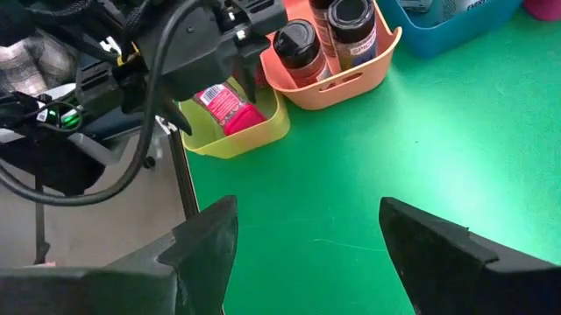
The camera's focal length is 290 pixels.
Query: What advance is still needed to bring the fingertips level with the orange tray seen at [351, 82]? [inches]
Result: About 8.8 in.
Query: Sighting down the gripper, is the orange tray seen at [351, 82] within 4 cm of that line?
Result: No
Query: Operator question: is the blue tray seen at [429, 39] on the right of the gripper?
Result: Yes
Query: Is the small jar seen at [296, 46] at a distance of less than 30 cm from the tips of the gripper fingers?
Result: Yes
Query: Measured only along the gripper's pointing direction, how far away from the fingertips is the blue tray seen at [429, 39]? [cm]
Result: 23.1 cm or so.
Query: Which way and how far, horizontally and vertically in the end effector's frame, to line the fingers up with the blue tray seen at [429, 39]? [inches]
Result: Move the gripper 5.7 in right and 2.8 in up.
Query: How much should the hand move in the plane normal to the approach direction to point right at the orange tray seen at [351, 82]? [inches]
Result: Go 2.5 in right and 1.0 in up.
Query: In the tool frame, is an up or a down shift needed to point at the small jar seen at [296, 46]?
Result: You'd move up.
